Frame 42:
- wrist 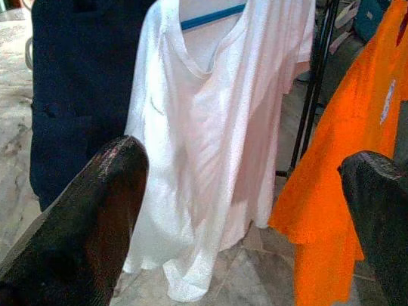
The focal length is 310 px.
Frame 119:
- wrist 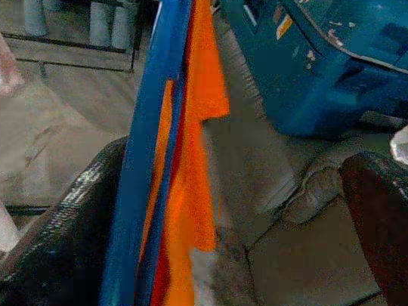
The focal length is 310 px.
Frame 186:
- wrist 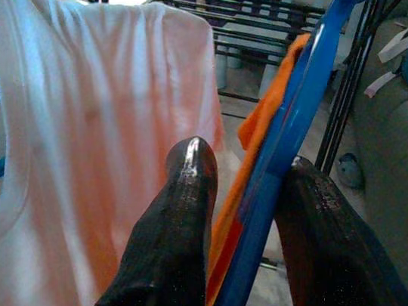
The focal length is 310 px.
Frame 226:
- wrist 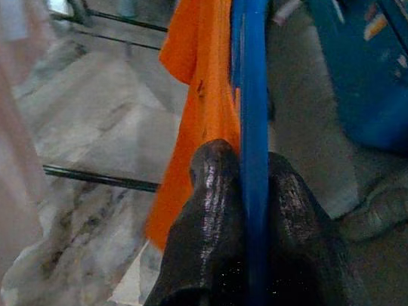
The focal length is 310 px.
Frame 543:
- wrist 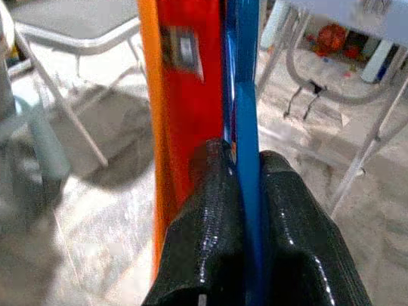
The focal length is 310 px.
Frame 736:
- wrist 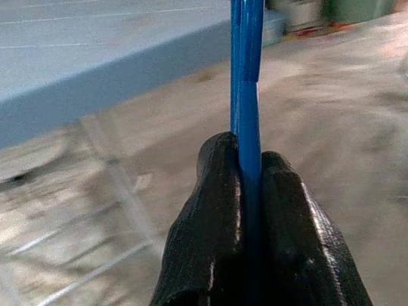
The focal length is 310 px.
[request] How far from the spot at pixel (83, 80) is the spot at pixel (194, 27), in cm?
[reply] ~13.8 cm
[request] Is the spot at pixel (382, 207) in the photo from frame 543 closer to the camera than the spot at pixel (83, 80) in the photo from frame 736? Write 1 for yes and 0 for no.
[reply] 0
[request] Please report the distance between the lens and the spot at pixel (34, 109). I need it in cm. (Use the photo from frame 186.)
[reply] ~20.9 cm
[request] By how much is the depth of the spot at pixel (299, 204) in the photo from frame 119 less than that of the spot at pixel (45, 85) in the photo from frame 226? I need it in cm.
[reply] 47.7 cm
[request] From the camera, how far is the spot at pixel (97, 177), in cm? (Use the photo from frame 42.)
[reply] ~7.6 cm
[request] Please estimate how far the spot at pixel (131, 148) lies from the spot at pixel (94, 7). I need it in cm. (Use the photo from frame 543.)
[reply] ~46.8 cm
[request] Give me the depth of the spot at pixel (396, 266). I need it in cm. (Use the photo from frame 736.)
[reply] ~81.2 cm
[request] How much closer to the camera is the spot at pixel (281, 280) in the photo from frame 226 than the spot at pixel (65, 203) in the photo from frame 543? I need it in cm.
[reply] 85.6 cm
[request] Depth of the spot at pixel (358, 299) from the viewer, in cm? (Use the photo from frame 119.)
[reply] ~46.7 cm
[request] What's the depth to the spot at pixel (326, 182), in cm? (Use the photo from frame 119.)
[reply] ~50.0 cm
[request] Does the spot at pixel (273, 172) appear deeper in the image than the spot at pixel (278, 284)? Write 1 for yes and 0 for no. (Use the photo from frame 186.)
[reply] 0
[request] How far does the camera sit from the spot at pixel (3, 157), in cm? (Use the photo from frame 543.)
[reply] ~100.0 cm
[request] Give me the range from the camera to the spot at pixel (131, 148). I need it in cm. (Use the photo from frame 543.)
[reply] ~110.5 cm
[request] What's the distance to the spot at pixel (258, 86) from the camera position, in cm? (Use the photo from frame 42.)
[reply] ~53.9 cm
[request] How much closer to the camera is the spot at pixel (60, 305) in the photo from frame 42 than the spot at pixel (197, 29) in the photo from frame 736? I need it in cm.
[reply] 28.5 cm
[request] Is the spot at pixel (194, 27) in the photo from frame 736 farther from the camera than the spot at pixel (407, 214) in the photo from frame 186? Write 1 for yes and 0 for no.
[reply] 0
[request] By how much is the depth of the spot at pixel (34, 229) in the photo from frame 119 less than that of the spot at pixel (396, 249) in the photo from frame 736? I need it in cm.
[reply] 78.2 cm
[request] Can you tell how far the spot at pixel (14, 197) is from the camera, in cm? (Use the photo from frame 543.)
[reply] ~91.1 cm
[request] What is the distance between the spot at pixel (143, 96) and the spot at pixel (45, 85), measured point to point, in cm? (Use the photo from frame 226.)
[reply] ~32.2 cm
